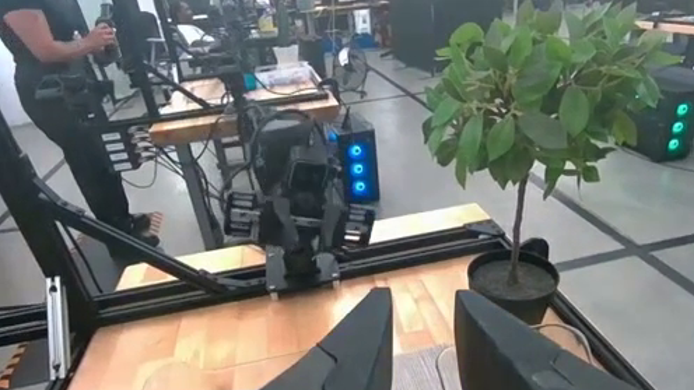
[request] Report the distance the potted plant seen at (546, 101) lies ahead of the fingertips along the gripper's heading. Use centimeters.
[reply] 32.1
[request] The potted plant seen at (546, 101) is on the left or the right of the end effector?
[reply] right
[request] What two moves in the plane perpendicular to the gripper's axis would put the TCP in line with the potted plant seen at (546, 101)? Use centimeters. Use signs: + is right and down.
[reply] (14.5, -3.3)
